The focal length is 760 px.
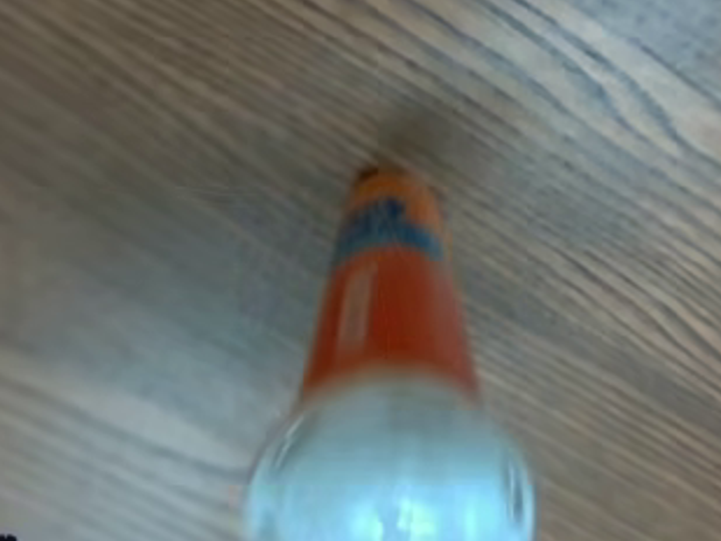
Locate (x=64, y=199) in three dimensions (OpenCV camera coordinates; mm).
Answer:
(-83, -20, 215)

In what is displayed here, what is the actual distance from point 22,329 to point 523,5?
16.9 cm

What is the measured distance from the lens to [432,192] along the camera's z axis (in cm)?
20.9

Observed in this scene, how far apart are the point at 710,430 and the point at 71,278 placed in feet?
0.649

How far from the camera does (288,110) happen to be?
0.204m

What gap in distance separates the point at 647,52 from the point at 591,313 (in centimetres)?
7.3

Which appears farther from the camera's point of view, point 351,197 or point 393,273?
point 351,197

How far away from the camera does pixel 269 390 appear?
0.231 metres

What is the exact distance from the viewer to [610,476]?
23.5 centimetres

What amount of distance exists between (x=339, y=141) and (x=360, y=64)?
0.021 meters

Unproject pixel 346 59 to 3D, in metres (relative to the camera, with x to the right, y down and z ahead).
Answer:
(-0.003, -0.054, 0.199)

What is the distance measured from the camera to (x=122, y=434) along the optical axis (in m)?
0.238

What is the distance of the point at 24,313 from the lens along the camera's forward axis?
0.227 metres

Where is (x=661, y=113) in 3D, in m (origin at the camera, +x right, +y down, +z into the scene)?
(0.079, -0.041, 0.199)

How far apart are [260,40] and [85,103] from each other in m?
0.050

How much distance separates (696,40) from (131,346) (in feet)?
0.584

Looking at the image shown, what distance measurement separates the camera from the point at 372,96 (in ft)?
0.662

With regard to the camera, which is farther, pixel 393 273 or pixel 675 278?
pixel 675 278

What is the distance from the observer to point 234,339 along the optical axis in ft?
0.742

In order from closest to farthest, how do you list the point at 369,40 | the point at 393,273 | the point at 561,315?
the point at 393,273
the point at 369,40
the point at 561,315

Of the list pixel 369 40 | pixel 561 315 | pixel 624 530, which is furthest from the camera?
pixel 624 530

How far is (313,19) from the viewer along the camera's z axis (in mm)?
197

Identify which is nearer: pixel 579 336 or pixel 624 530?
pixel 579 336
